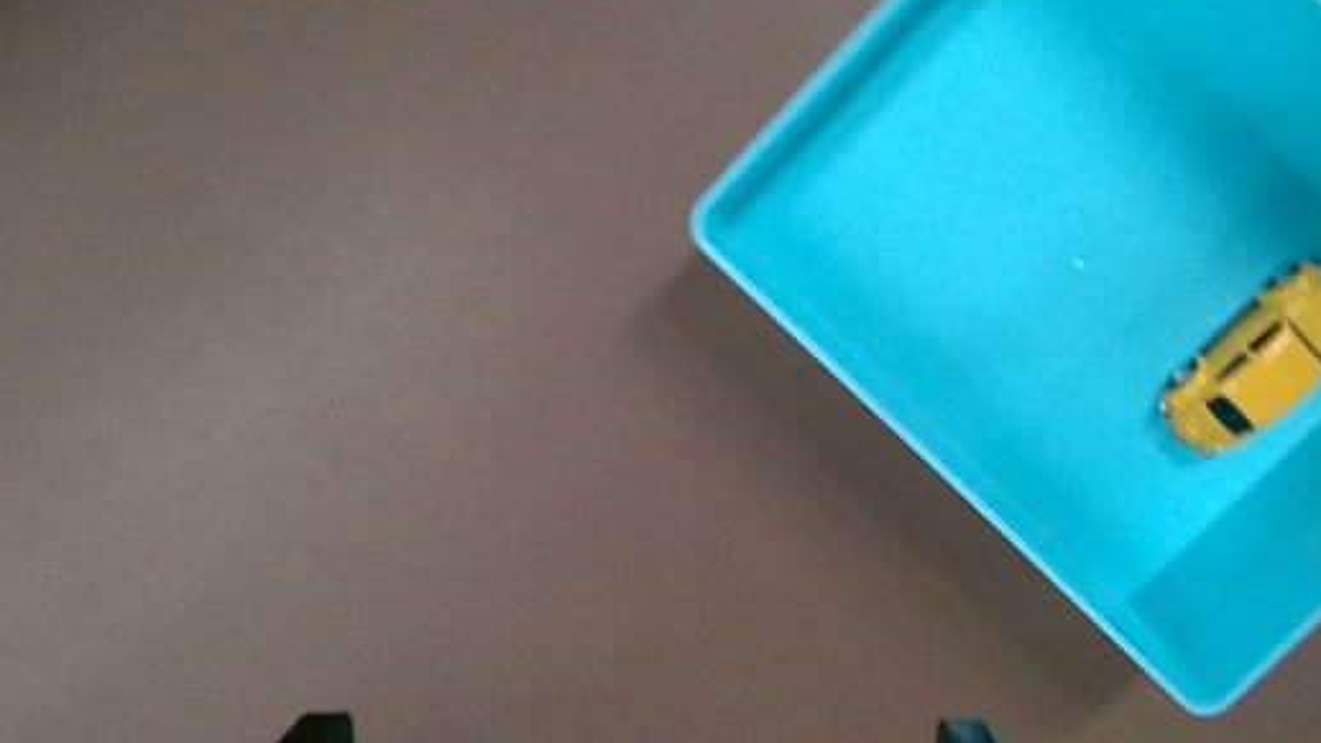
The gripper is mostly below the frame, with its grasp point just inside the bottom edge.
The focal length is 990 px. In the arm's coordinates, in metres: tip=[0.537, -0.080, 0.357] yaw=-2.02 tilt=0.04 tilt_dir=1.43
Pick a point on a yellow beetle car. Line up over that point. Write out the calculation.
Yellow beetle car: pixel (1281, 345)
Where the gripper would land: (718, 409)
Error right in the image: about 0.275 m
Error up in the image: about 0.033 m
Image right, in the arm's axes = (cos(yaw), sin(yaw)) = (cos(-2.02), sin(-2.02)) = (-0.434, -0.901)
Image up, in the arm's axes = (-sin(yaw), cos(yaw)) = (0.901, -0.434)
Move = error right * image right + error up * image up = 0.275 * (-0.434, -0.901) + 0.033 * (0.901, -0.434) = (-0.090, -0.262) m
Goal = tip + move = (0.537, -0.080) + (-0.090, -0.262) = (0.447, -0.342) m
Distance to move = sqrt((-0.090)^2 + (-0.262)^2) = 0.277 m
Lined up already (within 0.02 m)? 0.277 >= 0.02, so no
